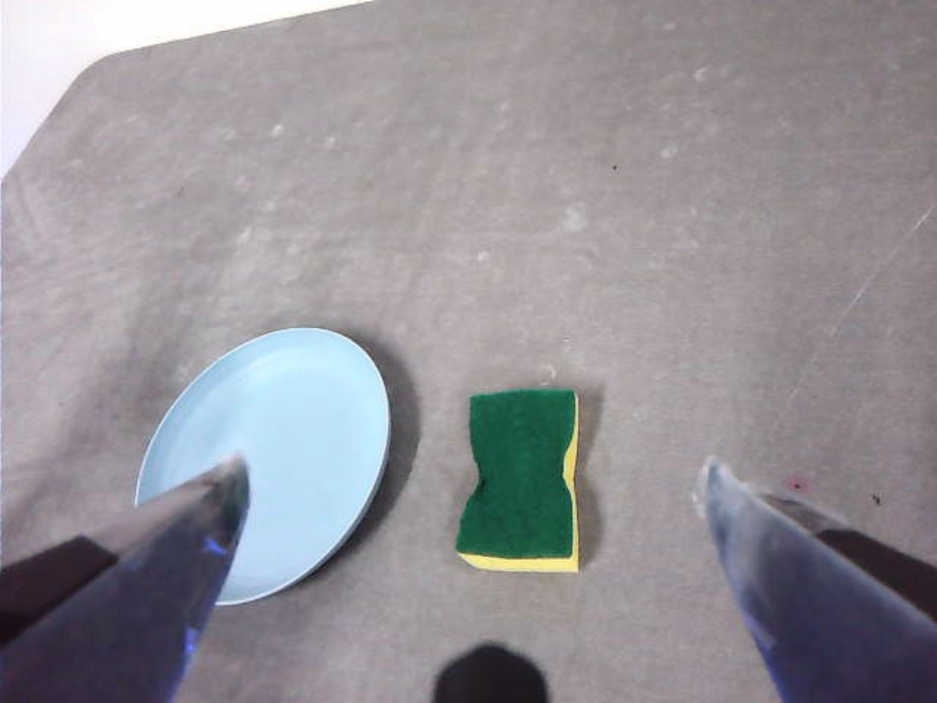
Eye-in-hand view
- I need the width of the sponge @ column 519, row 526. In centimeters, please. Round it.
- about 5 cm
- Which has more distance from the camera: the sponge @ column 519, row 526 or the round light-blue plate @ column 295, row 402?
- the round light-blue plate
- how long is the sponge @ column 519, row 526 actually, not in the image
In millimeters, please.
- about 101 mm
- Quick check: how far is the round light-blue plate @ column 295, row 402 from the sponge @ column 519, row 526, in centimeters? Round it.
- about 22 cm
